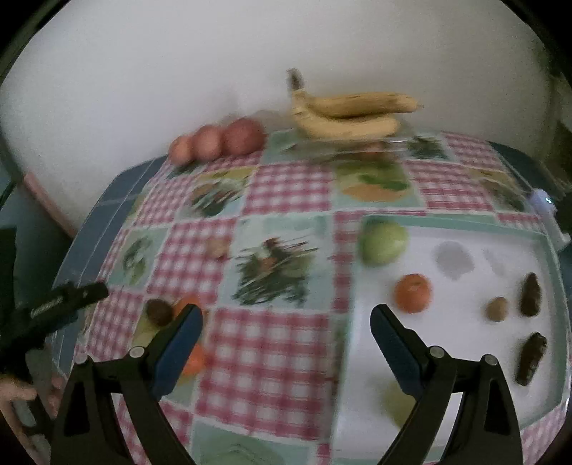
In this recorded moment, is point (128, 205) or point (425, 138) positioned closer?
point (425, 138)

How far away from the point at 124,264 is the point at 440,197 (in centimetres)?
50.3

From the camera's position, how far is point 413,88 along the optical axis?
0.294 metres

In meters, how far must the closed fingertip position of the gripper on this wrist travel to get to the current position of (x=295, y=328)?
0.083

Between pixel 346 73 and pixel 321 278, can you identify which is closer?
pixel 321 278

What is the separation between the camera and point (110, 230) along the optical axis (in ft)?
1.250

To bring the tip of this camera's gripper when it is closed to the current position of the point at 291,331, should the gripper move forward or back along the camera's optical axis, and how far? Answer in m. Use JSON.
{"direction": "forward", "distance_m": 0.070}

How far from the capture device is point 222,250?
10.22 inches

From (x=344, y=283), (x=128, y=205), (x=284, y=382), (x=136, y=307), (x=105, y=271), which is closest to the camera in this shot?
(x=284, y=382)

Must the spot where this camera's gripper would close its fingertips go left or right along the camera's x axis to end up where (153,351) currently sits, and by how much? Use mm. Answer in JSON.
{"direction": "left", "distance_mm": 52}

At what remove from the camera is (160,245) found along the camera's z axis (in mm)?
306

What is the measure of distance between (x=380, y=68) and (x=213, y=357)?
0.525 m

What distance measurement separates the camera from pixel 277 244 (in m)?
0.260

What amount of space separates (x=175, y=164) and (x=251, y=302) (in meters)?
0.387

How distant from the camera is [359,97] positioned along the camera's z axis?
0.864 feet

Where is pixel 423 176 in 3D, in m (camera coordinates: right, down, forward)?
(0.207, -0.105, 0.271)

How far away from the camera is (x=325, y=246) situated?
0.800 ft

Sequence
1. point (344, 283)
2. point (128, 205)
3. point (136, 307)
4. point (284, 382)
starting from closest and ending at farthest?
point (284, 382), point (344, 283), point (136, 307), point (128, 205)

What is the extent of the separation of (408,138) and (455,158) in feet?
0.482

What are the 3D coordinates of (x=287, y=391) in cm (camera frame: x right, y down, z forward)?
(0.2, 13.1, 16.6)

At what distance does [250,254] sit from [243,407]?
0.173 meters

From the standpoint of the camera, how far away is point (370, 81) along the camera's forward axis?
1.022 ft

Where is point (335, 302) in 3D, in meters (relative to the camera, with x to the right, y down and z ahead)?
(0.049, 0.055, 0.206)

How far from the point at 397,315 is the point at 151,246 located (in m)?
0.353

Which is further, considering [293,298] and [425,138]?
[425,138]

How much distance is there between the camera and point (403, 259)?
208mm

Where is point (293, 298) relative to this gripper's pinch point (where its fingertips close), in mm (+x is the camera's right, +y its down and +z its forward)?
(7, 17, 89)
